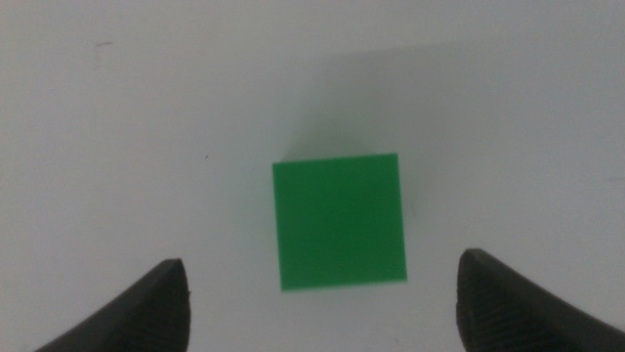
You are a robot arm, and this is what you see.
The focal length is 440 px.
**what's the side-to-side gap from the fingers to the green cube at (337, 194)**
0.6 centimeters to the right

**What is the projected distance from the fingertips to the green cube at (337, 194) along the approach direction?
A) 9.9 centimeters
B) 5.6 centimeters**
B

